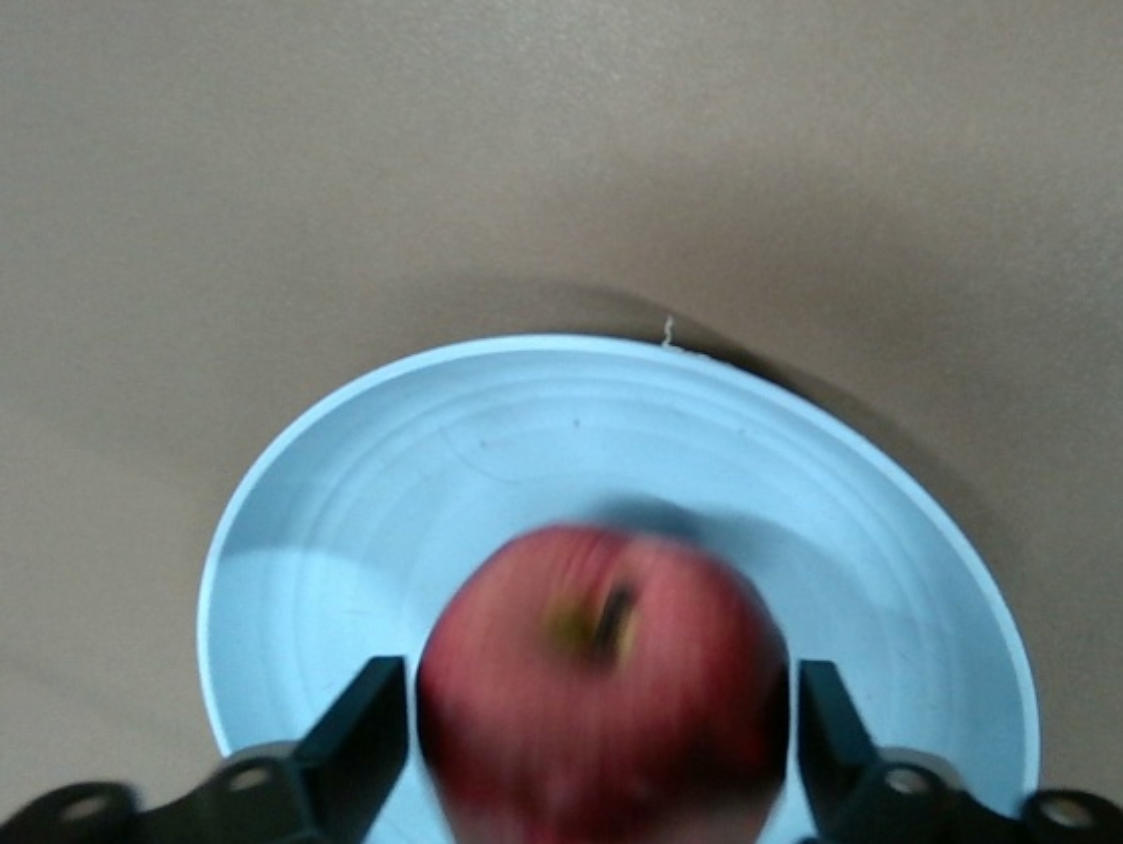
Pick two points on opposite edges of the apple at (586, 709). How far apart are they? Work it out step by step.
True size ≈ 6.6 cm
Edges: (417, 709), (787, 709)
Size in the image = 787 - 417 = 370 px
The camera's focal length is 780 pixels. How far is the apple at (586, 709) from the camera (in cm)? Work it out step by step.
Distance = focal length * true size / size in the image = 780 * 6.6 / 370 = 13.9 cm
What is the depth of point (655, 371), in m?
0.164
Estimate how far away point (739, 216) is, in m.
0.164
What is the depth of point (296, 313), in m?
0.188
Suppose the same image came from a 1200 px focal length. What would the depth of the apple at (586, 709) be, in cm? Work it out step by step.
Distance = focal length * true size / size in the image = 1200 * 6.6 / 370 = 21.4 cm
